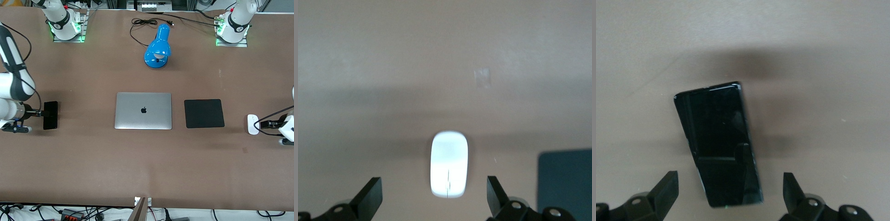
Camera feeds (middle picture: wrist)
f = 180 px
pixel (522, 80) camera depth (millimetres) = 270
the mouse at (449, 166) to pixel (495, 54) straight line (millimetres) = 189
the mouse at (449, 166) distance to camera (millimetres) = 292
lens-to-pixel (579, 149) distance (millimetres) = 291
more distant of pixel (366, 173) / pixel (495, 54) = pixel (366, 173)
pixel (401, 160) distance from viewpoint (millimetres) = 302
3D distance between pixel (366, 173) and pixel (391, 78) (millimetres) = 172
